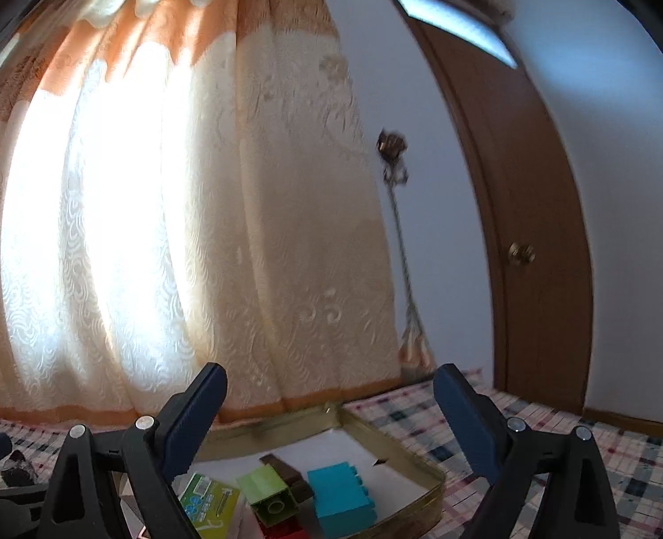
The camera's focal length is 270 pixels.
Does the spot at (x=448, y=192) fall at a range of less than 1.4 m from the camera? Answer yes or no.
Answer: yes
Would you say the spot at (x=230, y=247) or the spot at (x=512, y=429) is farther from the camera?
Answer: the spot at (x=230, y=247)
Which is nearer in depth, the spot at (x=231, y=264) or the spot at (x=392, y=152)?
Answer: the spot at (x=231, y=264)
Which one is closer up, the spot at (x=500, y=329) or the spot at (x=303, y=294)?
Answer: the spot at (x=303, y=294)
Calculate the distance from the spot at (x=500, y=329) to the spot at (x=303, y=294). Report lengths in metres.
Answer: ~0.555 m
